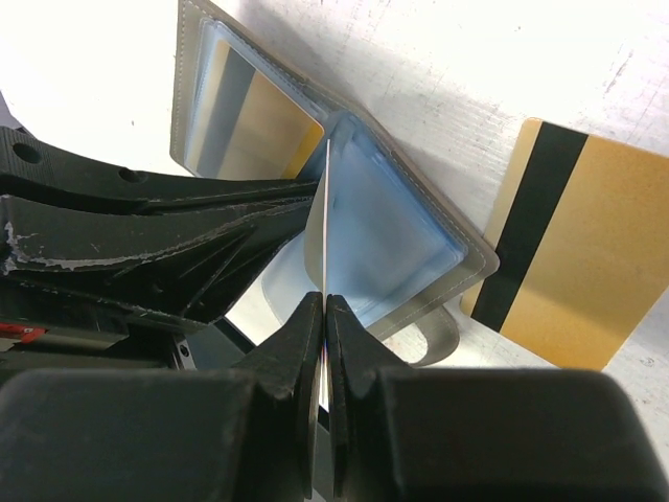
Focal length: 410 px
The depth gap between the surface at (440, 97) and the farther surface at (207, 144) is 56 millimeters.
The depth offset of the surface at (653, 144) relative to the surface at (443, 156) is -41 millimeters.
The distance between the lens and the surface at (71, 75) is 336 millimeters.
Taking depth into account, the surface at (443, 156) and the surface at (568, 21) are 53 millimeters apart.
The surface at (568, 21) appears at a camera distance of 103 millimeters.
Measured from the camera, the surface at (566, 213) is 126 millimeters away.
